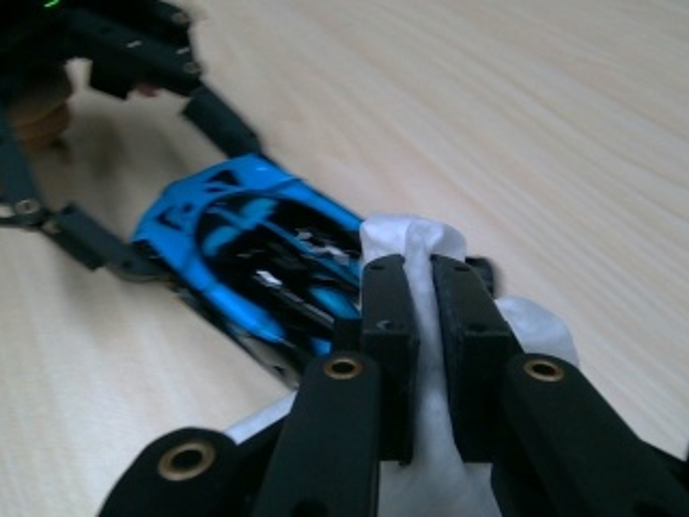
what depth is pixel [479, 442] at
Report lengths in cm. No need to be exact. 7 cm.
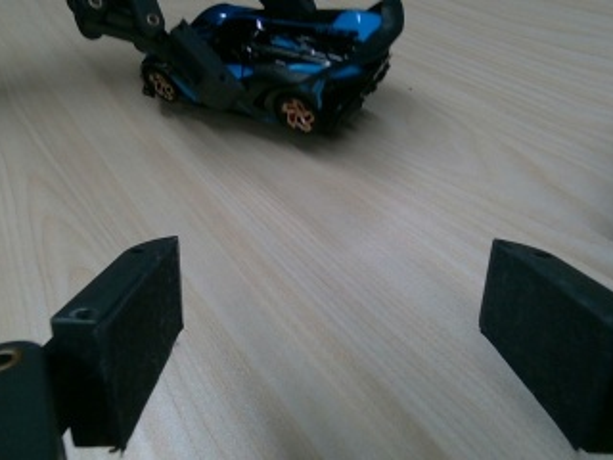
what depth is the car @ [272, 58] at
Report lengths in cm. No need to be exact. 20 cm.
